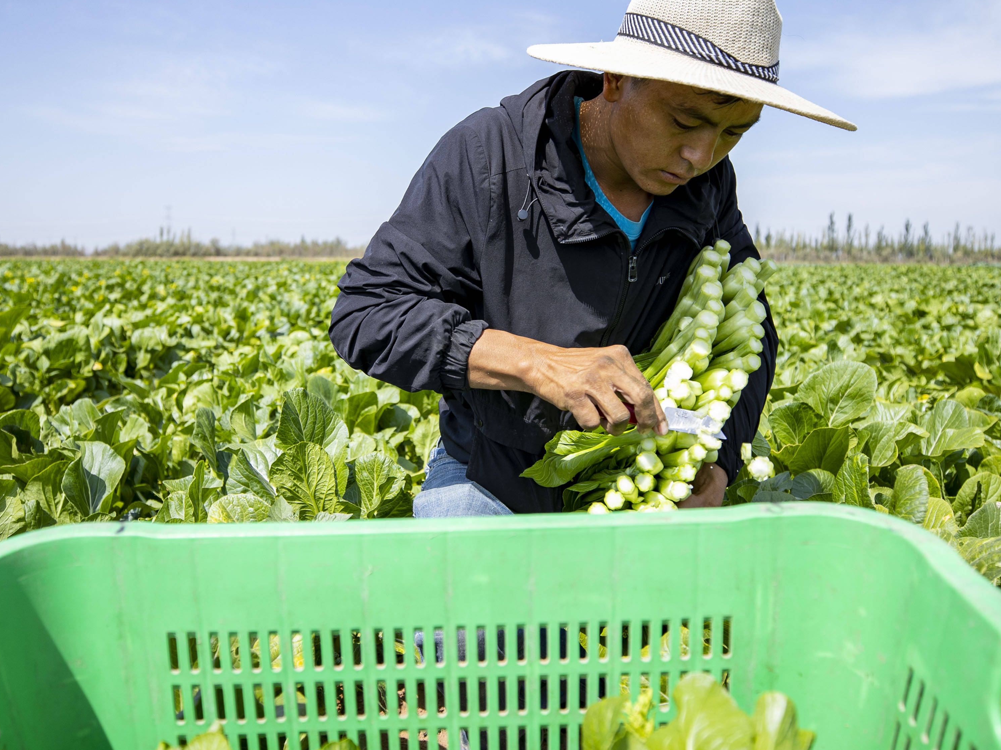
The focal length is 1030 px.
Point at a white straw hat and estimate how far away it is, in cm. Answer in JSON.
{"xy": [700, 31], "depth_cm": 108.0}
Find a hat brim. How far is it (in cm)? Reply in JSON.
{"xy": [680, 74], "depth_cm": 103.9}
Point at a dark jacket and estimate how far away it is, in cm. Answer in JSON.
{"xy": [526, 279], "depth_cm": 127.0}
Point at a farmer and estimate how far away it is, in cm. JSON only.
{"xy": [573, 238], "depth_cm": 123.1}
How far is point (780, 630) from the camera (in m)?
0.868
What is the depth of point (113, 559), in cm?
80.9
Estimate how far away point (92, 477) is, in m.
1.330
